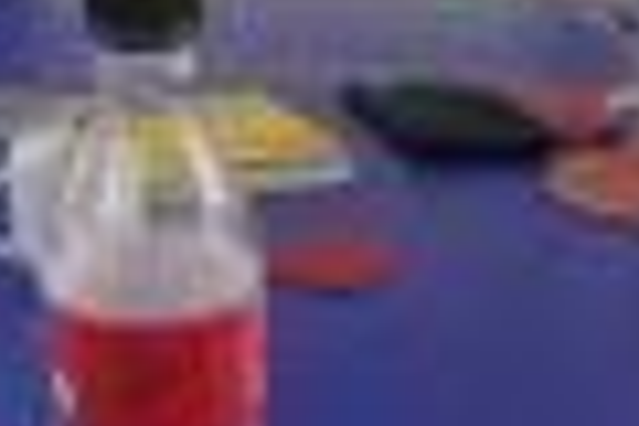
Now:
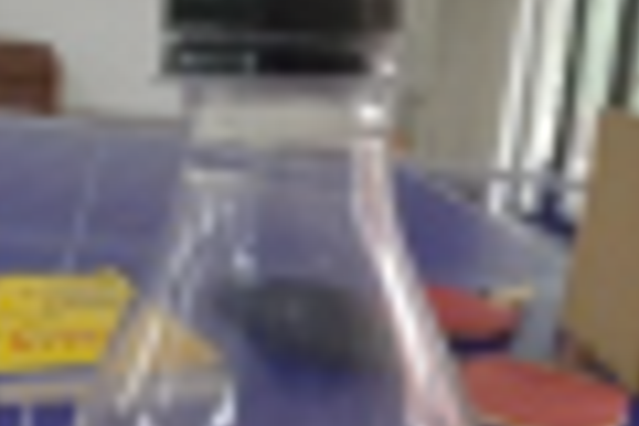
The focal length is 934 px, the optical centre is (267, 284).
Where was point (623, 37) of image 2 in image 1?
out of view
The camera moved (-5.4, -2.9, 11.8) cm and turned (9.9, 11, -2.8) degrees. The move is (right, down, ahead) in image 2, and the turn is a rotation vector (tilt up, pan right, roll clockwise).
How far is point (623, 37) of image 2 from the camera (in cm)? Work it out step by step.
Match in image 1: out of view, so can't triangulate
Estimated depth ~ 495.3 cm
